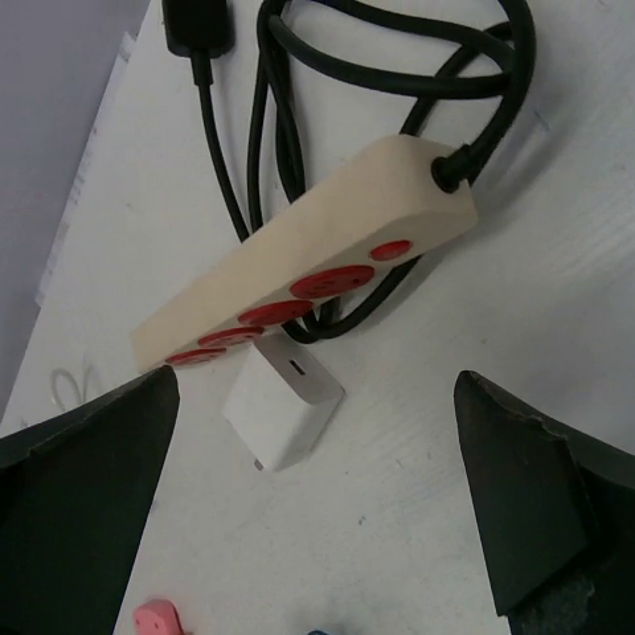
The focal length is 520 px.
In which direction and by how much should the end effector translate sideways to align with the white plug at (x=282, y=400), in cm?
2.3 cm to the left
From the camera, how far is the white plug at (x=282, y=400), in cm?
Approximately 27.1 cm
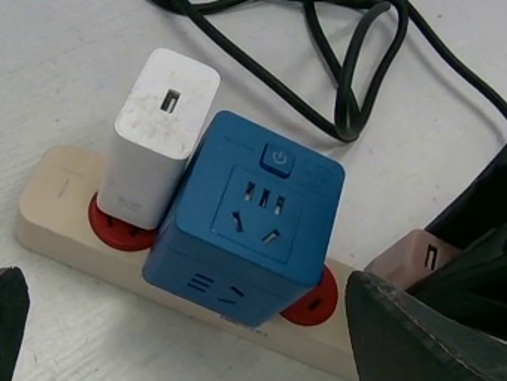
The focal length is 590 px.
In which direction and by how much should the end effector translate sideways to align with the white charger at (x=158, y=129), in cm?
1.3 cm to the left
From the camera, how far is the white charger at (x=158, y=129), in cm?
Approximately 22.6 cm
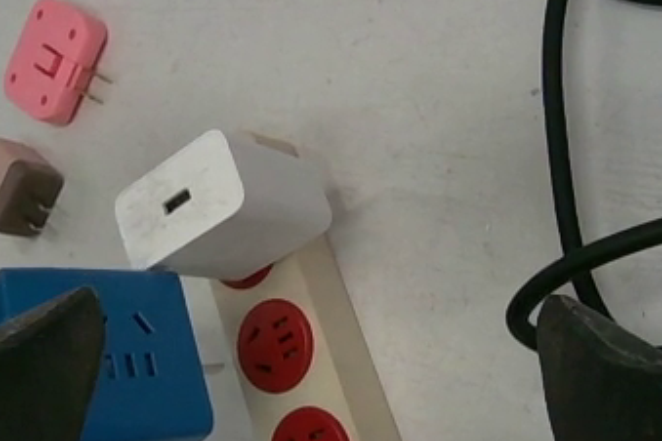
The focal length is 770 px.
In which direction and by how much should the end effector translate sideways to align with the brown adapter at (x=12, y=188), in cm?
17.8 cm to the left
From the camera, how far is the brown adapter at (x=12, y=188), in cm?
Approximately 41.2 cm
